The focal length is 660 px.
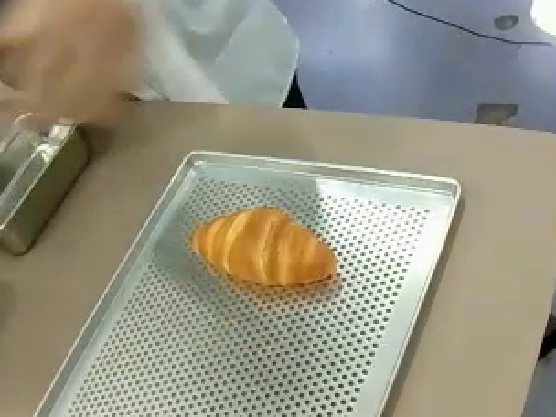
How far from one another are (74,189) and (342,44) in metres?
1.600

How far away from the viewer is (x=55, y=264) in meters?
0.704

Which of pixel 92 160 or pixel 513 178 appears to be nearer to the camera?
pixel 513 178

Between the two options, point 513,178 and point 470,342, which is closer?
point 470,342

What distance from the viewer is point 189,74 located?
837 mm

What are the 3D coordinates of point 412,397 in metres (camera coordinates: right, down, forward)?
(0.101, 0.142, 0.479)

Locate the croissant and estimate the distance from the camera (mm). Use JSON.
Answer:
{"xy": [264, 249], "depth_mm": 562}

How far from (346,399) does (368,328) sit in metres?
0.064

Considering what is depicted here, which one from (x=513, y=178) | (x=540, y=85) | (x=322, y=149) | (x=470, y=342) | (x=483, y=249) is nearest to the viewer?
(x=470, y=342)

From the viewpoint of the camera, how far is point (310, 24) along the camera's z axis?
2338mm

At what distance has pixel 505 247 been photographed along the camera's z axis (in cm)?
53.2

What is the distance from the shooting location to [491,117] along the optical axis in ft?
5.880

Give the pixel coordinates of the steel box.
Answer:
[22,185]

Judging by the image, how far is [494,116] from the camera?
1792mm

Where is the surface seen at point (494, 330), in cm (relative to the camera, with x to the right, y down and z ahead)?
(16.9, 9.3, 49.0)

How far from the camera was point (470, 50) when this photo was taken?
1990mm

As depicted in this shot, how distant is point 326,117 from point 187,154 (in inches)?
6.37

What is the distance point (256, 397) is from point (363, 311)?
112mm

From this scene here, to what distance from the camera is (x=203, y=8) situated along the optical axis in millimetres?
794
